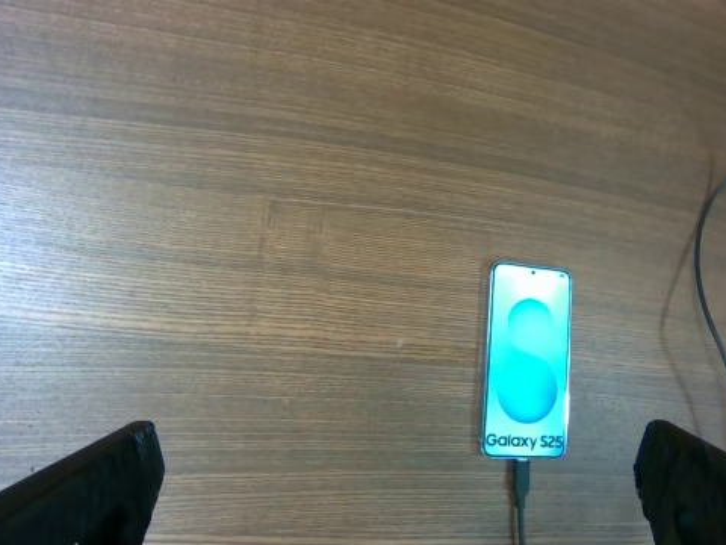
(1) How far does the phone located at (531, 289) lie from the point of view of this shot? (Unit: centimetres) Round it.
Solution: 38 cm
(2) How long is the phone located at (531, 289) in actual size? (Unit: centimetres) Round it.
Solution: 15 cm
